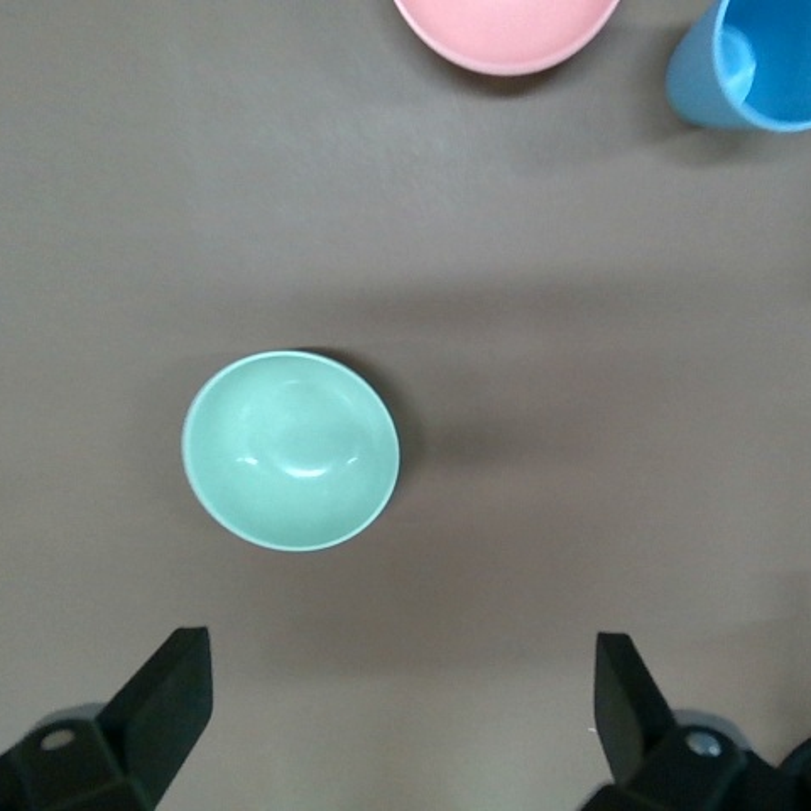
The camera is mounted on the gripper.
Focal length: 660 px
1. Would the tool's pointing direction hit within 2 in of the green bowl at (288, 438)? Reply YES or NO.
NO
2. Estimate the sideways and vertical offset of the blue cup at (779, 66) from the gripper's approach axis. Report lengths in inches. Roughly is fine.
8 in right, then 9 in up
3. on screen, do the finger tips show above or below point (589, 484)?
below
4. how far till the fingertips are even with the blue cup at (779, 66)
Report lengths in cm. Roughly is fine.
~24 cm
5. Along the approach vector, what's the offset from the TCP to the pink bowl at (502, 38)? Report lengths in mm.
~242 mm
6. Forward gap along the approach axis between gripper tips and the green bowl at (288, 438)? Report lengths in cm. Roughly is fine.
~30 cm
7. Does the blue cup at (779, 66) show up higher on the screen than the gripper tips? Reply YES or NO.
YES
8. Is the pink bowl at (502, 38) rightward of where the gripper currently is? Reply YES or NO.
YES
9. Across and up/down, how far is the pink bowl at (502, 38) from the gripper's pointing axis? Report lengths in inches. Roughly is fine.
2 in right, then 10 in up
